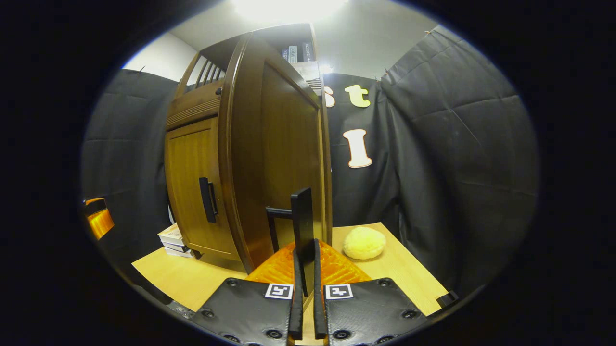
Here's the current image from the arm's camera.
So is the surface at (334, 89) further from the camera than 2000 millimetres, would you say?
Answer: No
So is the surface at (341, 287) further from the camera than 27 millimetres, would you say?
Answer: Yes
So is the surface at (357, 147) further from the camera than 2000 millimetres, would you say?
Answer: No
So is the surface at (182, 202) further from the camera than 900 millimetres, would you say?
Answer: No
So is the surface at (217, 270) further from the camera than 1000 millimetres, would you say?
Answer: No
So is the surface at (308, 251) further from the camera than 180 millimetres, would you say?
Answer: No
